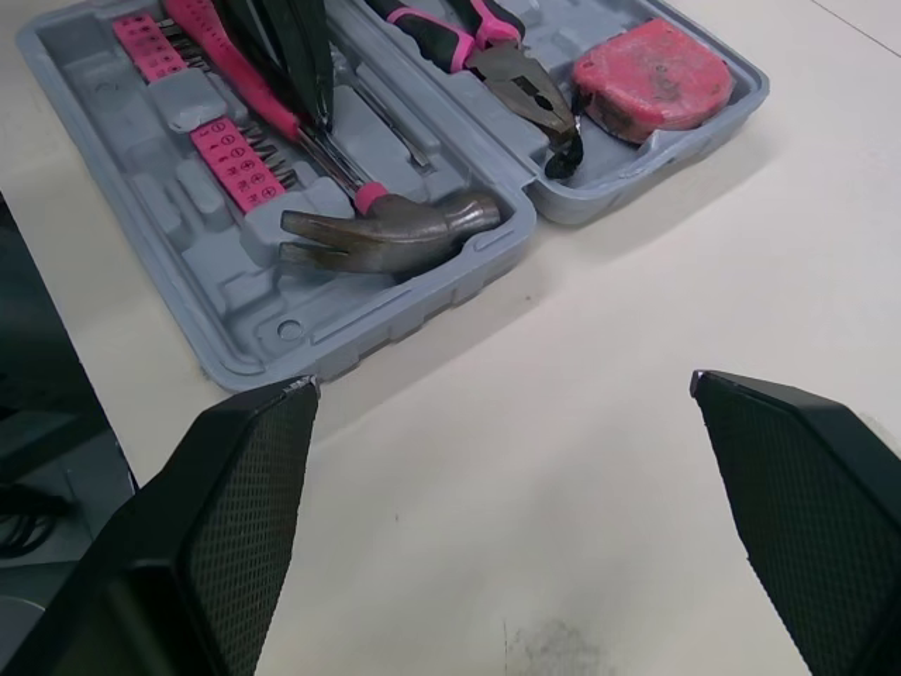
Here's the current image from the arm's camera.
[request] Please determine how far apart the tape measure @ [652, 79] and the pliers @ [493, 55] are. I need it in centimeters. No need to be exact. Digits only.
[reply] 7
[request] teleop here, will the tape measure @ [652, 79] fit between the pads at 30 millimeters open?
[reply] No
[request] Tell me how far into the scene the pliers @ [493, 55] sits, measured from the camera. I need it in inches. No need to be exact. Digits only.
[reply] 9
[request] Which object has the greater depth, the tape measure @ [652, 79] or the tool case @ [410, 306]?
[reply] tape measure
